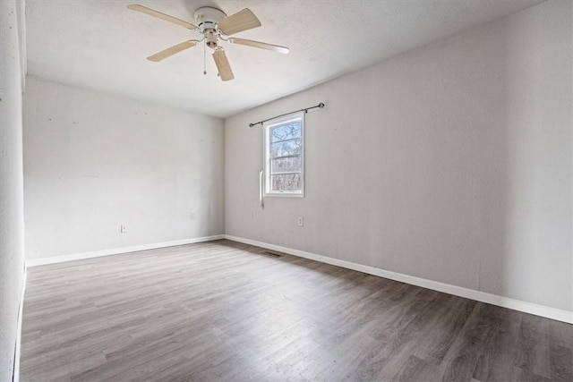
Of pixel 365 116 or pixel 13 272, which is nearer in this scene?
pixel 13 272

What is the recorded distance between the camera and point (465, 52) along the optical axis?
95.3 inches

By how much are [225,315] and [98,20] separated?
2.74m

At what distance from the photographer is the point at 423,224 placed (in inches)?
105

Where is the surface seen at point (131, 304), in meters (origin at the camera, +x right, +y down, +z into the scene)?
(-1.34, 0.98, 2.25)

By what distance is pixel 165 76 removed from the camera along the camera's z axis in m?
3.41

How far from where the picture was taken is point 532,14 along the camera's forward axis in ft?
6.89

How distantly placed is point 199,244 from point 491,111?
456 centimetres

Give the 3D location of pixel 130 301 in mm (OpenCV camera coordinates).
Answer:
(-1377, 979, 2303)

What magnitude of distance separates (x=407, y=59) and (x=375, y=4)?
0.92m

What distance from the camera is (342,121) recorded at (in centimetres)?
340

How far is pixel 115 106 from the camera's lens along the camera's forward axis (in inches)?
161

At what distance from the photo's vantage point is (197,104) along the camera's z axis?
14.9ft

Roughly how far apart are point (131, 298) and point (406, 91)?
3420 mm

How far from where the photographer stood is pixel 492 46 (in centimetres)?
228

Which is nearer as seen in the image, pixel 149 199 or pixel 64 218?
pixel 64 218

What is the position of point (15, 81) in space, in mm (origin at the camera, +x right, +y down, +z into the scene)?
(-1879, -758, 1812)

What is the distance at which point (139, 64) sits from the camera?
310 cm

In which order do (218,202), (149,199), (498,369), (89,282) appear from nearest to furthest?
1. (498,369)
2. (89,282)
3. (149,199)
4. (218,202)

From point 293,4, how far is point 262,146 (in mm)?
2665

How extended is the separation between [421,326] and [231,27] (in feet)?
8.71

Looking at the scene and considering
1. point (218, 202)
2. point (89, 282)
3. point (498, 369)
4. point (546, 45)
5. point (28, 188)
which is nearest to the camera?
point (498, 369)

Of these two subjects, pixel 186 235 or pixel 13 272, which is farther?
pixel 186 235
